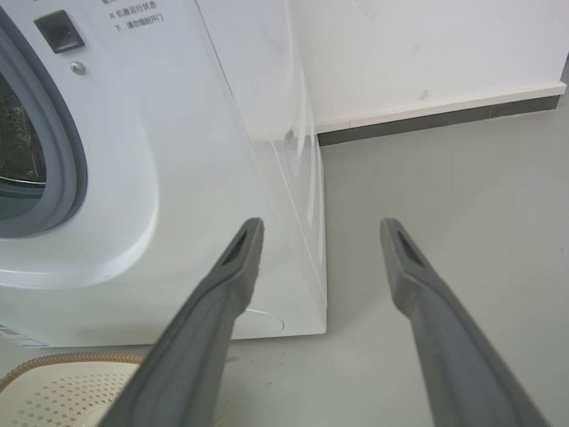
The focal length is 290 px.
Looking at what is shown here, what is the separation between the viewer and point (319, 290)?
436 millimetres

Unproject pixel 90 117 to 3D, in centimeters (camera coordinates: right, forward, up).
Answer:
(-15.3, 24.5, 7.6)

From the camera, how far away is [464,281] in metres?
0.488

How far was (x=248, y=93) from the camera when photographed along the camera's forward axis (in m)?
0.237

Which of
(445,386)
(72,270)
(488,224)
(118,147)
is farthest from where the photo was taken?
(488,224)

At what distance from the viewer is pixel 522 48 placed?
65.3 centimetres

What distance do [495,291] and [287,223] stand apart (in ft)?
1.331

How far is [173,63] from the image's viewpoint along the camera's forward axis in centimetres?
18.7

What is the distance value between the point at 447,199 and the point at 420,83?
337mm

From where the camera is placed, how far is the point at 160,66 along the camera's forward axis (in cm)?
18.9

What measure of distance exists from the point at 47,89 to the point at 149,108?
0.300 feet

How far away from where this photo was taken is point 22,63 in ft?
0.705

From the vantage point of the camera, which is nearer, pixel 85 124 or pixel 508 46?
pixel 85 124

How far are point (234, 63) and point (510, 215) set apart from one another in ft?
2.000

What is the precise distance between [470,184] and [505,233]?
0.153 meters

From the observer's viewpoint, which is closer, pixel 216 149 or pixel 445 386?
pixel 445 386

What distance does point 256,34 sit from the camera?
29.5cm

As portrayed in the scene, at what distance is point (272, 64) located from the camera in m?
0.352

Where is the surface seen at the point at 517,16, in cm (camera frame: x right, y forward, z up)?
(54.4, 61.0, 46.4)

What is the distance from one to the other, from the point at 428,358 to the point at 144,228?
0.313 m

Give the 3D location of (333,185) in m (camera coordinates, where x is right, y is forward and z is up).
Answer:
(0.131, 0.770, 0.075)

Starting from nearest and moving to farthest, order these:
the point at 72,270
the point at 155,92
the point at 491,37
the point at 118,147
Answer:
the point at 155,92, the point at 118,147, the point at 72,270, the point at 491,37

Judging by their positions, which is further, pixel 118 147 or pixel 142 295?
pixel 142 295
